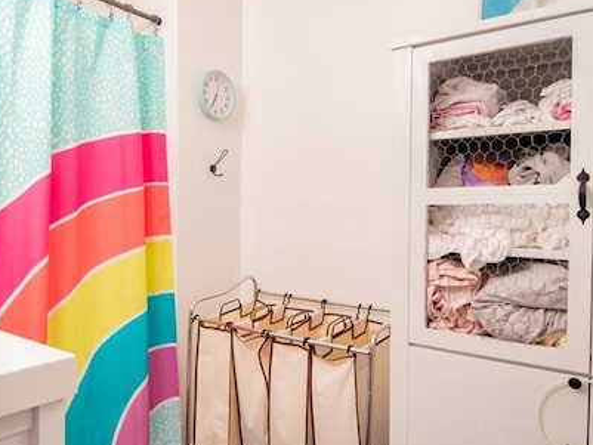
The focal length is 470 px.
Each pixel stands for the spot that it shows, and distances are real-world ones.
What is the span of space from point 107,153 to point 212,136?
1.71ft

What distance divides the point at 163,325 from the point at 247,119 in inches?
42.3

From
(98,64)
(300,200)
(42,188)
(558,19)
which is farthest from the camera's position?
(300,200)

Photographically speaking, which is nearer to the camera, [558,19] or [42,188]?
[558,19]

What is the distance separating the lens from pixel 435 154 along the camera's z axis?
1500 mm

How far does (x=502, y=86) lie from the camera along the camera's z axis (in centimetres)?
150

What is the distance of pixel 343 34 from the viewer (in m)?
2.05

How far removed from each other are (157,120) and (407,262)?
4.04 feet

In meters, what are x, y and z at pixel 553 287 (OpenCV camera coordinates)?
(0.68, 0.17, 1.30)

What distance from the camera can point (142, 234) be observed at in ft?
6.27

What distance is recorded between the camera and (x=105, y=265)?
1.82 m

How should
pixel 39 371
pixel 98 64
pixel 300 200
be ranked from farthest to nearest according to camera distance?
1. pixel 300 200
2. pixel 98 64
3. pixel 39 371

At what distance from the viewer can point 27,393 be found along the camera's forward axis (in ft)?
2.00

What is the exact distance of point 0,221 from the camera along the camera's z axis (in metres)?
1.50

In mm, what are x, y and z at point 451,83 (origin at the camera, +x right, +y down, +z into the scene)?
(476, -430, 1498)

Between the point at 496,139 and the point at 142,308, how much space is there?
145 cm

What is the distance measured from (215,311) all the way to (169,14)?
4.46ft

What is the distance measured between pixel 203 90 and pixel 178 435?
1526 millimetres

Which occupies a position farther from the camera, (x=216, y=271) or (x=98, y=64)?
(x=216, y=271)

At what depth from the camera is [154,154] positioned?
199 cm

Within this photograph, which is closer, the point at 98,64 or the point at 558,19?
the point at 558,19

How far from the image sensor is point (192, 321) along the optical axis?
1982mm

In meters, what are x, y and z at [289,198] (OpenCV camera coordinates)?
(-0.04, -0.11, 2.21)
